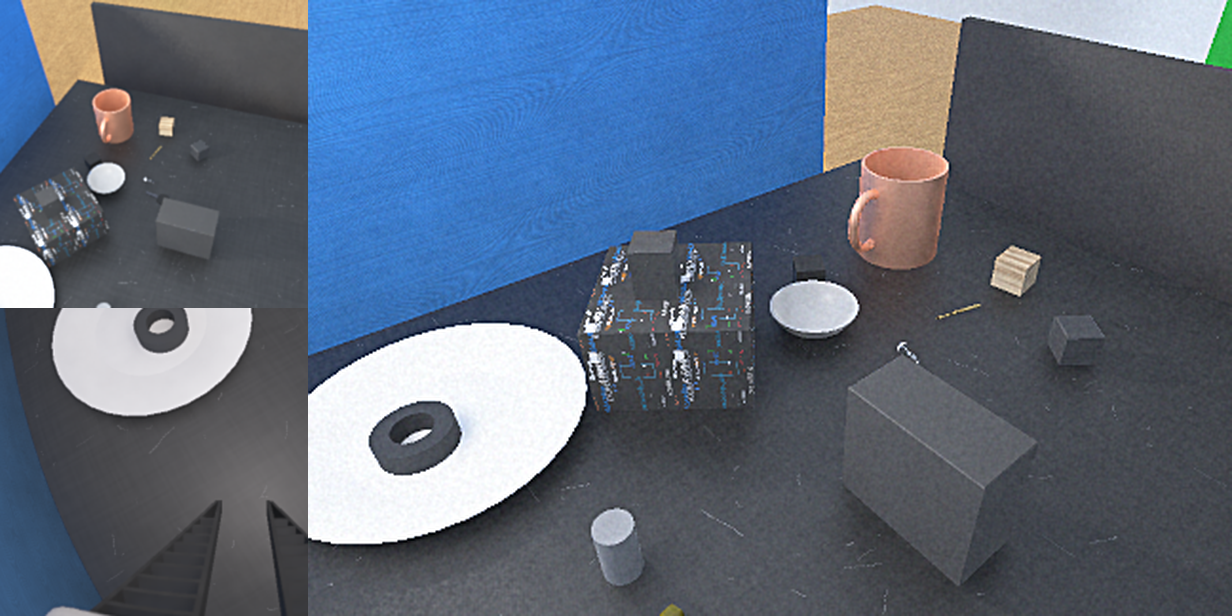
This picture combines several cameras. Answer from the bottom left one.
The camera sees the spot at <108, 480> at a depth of 31.7 centimetres.
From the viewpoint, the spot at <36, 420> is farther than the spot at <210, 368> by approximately 5.1 centimetres.
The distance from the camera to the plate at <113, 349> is 34.1 centimetres.
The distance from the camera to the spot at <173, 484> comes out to 30.1 centimetres.
